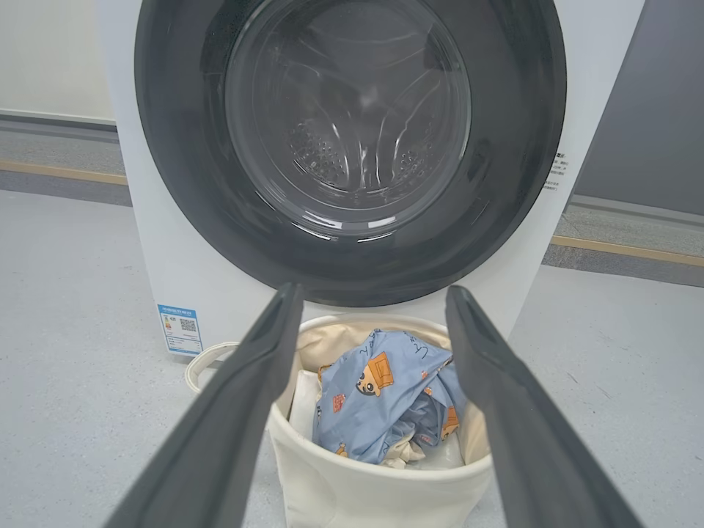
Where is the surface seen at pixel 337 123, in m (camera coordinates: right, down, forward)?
(-0.018, -0.184, 0.472)

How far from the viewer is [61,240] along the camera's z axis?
1.09 metres

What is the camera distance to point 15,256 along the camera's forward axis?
3.291ft

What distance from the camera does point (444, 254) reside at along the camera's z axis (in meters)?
0.46

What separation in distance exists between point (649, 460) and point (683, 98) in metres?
1.20

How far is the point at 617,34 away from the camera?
341 millimetres

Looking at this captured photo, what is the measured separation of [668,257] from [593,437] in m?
0.86

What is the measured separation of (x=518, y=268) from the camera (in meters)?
0.50

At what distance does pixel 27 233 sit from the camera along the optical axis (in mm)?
1107

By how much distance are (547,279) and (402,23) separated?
95.6 centimetres

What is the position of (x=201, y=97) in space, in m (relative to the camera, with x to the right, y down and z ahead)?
(-0.182, -0.202, 0.445)

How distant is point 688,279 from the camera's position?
3.657 feet

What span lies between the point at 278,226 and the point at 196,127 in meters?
0.16

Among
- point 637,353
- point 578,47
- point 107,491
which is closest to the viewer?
point 578,47

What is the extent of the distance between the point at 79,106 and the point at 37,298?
99.3cm

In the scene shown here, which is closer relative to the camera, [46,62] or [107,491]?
[107,491]

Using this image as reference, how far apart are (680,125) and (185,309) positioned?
1.62 metres

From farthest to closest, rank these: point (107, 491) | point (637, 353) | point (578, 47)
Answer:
point (637, 353) → point (107, 491) → point (578, 47)

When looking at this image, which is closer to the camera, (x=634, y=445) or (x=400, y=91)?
(x=400, y=91)

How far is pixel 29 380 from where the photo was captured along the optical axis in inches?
26.61

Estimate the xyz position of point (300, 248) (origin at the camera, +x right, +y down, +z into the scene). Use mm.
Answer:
(-72, -21, 516)

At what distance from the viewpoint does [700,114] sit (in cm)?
108.3
